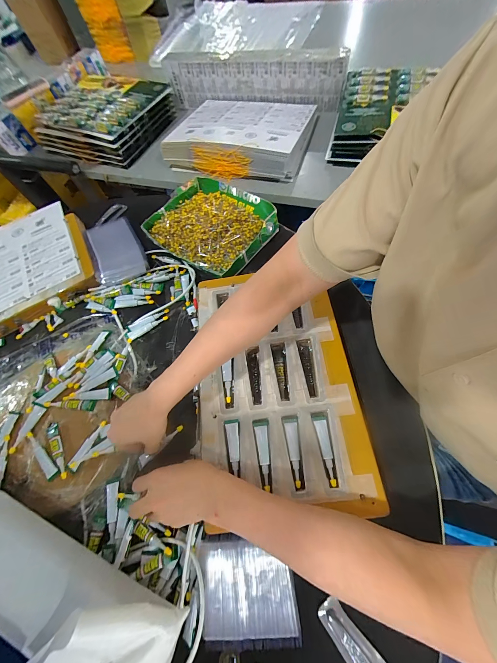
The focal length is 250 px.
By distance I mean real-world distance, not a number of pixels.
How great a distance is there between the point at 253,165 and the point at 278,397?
21.25 inches

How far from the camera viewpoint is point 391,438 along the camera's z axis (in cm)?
36.4

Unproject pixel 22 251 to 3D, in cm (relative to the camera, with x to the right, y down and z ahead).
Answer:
(-51.1, -18.1, 57.4)

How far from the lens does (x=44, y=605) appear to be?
265 millimetres

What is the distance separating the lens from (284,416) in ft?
1.170

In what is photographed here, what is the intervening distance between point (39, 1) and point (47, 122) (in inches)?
29.66

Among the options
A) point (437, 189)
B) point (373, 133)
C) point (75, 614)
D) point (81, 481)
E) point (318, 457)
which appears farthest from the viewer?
point (373, 133)

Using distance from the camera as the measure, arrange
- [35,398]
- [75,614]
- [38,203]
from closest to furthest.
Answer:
[75,614] < [35,398] < [38,203]

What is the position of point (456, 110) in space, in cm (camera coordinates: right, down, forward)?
(12.5, -13.3, 15.3)

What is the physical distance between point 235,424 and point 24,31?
5.928ft

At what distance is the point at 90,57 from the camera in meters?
0.902

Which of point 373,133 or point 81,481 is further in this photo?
point 373,133

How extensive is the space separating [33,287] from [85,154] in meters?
0.468

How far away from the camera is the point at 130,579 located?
11.95 inches

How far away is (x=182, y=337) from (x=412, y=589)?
0.414 metres

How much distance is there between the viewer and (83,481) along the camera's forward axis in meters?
0.377

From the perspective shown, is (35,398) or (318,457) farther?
(35,398)

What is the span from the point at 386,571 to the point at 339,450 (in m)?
0.133

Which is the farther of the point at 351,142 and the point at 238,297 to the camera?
the point at 351,142

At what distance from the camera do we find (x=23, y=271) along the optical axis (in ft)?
1.793

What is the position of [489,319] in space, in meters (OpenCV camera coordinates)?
(0.168, -0.008, 0.177)

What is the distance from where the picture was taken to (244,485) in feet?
0.918

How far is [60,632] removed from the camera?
0.228m
